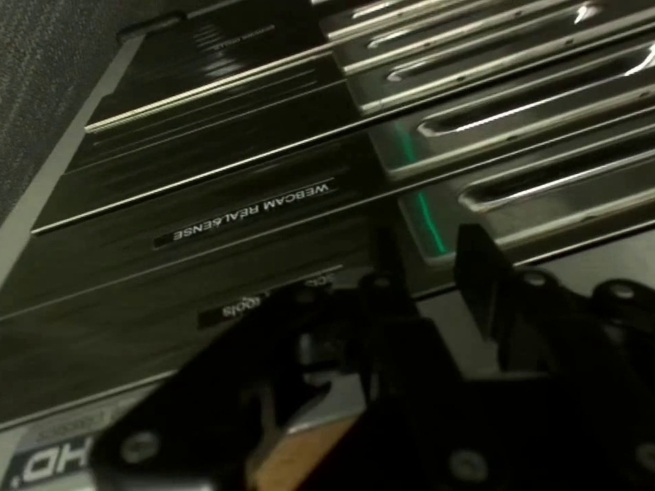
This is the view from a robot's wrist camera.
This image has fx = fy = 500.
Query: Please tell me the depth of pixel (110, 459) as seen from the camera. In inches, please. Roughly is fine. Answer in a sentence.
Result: The estimated depth of pixel (110, 459) from the camera is 3 in.
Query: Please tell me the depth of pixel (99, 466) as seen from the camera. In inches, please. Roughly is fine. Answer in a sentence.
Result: The estimated depth of pixel (99, 466) from the camera is 3 in.
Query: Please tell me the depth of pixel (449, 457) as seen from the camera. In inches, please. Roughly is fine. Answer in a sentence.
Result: The estimated depth of pixel (449, 457) from the camera is 3 in.
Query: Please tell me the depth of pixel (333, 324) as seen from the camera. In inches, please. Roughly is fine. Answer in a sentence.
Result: The estimated depth of pixel (333, 324) from the camera is 5 in.
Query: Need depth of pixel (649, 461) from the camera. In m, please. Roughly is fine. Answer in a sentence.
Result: The estimated depth of pixel (649, 461) from the camera is 0.07 m.
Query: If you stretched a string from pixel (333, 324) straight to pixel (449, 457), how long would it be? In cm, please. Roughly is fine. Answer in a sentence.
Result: distance from pixel (333, 324) to pixel (449, 457) is roughly 5 cm
